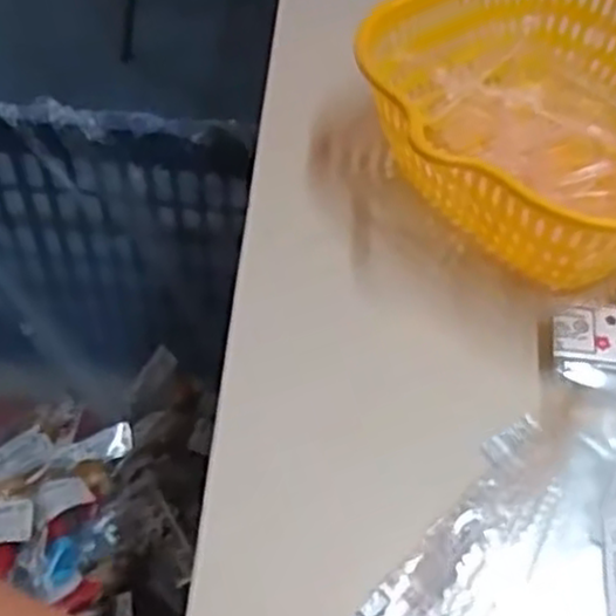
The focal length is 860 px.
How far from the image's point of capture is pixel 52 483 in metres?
0.890

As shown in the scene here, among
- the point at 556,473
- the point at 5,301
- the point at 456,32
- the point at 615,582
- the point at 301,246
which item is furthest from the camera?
the point at 5,301

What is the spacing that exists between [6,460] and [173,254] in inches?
14.38

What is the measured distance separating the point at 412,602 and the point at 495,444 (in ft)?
0.258

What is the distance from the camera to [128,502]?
0.898m

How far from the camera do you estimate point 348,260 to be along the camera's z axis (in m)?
0.434

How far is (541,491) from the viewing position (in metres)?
0.350

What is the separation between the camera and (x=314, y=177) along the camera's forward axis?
47.5cm

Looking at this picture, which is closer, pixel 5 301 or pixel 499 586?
pixel 499 586

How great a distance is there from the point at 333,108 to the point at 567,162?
141mm

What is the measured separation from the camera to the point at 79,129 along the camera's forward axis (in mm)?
993

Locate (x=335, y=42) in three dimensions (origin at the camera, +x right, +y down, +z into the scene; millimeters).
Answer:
(18, -166, 534)

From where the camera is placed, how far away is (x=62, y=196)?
1.065 m

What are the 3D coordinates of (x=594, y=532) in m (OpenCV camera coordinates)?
(0.114, 0.090, 0.334)

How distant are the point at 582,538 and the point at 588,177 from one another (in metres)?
0.201

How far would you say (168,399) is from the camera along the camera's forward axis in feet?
3.773

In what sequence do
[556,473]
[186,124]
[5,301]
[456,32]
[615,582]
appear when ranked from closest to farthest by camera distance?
[615,582], [556,473], [456,32], [186,124], [5,301]

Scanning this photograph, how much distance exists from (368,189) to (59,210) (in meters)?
0.704

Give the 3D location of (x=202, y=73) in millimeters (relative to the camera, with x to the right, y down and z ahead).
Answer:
(-183, -416, 1548)

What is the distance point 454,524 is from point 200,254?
81.9cm

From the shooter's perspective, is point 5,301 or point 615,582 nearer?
point 615,582

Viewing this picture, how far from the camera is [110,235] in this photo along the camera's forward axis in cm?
113.0

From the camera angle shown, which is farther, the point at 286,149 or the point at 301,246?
the point at 286,149
